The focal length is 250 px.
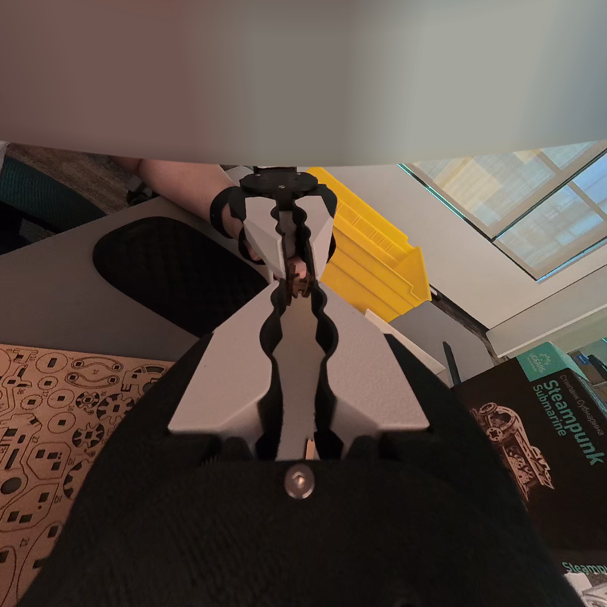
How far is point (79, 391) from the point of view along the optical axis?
7.16 inches

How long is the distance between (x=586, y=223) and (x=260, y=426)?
11.731 ft

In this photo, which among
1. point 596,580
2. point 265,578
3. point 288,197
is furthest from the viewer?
point 596,580

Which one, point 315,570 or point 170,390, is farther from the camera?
point 170,390

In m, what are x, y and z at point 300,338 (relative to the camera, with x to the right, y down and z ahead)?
(-0.004, 0.046, 0.335)

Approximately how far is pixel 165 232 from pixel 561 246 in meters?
3.534

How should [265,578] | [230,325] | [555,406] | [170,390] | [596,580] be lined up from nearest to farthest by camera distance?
[265,578]
[170,390]
[230,325]
[555,406]
[596,580]

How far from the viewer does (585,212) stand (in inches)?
91.20

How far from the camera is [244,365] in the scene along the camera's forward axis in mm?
81

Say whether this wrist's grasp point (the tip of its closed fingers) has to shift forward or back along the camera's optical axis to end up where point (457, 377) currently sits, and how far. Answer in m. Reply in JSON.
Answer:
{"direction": "forward", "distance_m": 0.340}

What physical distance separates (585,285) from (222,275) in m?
3.616

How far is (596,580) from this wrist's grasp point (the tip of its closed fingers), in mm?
504

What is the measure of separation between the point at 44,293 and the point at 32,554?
0.173m

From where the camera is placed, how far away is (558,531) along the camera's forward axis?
21.9cm

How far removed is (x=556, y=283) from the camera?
265.8 cm

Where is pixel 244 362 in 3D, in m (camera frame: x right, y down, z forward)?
(-0.019, 0.019, 0.082)

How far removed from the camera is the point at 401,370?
79mm

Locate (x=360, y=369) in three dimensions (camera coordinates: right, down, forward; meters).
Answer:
(0.018, 0.021, 0.079)

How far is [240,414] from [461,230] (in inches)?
122.15

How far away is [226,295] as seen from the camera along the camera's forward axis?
28.9 cm

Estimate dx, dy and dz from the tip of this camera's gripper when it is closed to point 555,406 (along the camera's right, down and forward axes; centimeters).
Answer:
(26.7, 12.1, 11.5)

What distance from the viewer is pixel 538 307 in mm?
2774

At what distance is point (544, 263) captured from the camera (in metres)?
2.632

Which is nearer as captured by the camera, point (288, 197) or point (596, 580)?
point (288, 197)

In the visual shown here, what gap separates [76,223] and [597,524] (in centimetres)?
67.5

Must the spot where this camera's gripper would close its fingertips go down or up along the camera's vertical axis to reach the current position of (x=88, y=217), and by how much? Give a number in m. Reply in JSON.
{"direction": "up", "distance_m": 0.124}

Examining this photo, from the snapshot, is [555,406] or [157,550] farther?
[555,406]
